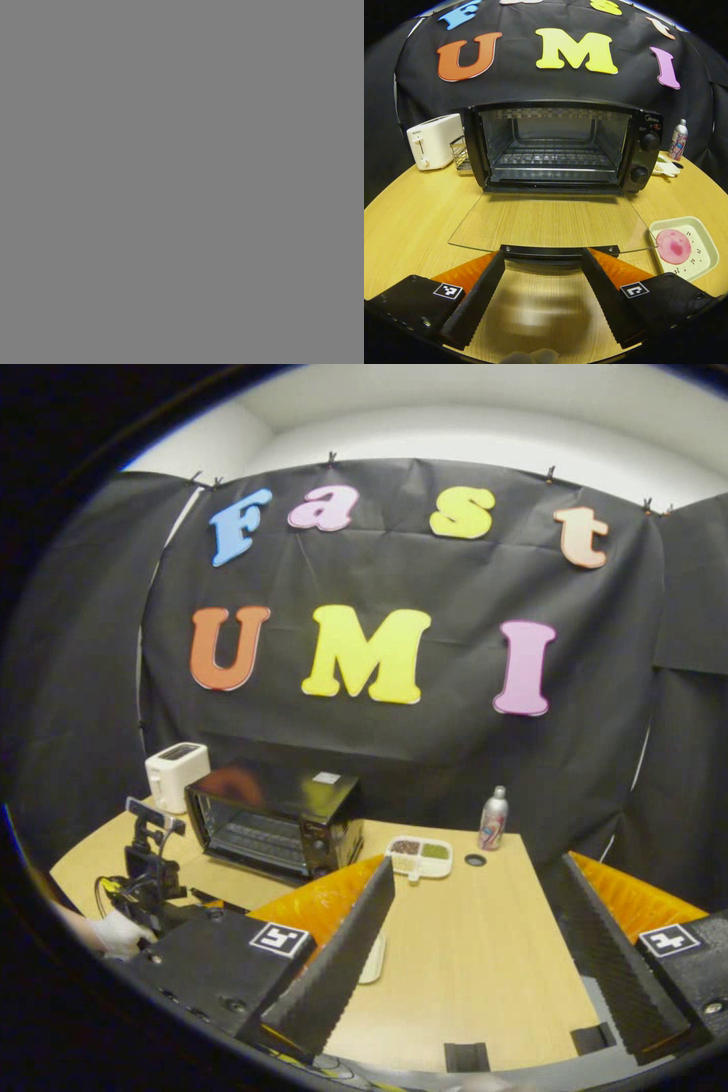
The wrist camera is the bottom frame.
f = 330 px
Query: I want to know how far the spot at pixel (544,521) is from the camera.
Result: 73.2 cm
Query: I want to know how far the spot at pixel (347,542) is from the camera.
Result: 88.0 cm
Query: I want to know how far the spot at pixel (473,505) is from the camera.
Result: 79.0 cm
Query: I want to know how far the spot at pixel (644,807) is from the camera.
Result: 64.3 cm
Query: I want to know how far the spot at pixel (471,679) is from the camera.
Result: 82.5 cm
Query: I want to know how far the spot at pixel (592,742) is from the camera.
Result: 75.6 cm
